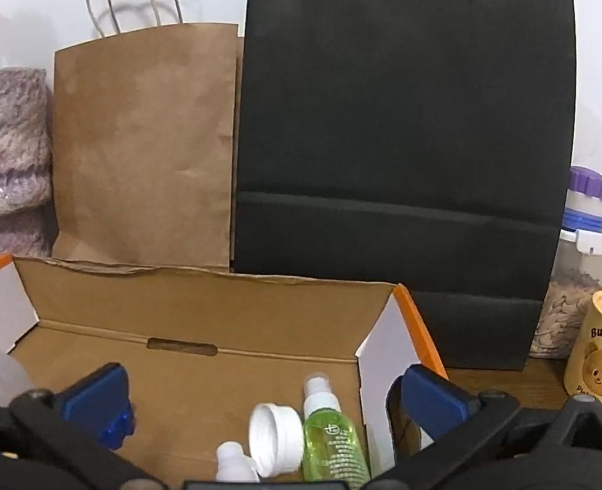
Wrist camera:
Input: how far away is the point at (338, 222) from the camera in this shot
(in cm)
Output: The z-distance from the camera to the point at (338, 222) is 30.5 cm.
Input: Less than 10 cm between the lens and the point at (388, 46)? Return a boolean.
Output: false
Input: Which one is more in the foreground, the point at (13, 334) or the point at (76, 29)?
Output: Comparing the point at (13, 334) with the point at (76, 29), the nearer to the camera is the point at (13, 334).
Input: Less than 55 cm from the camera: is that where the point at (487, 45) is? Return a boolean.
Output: true
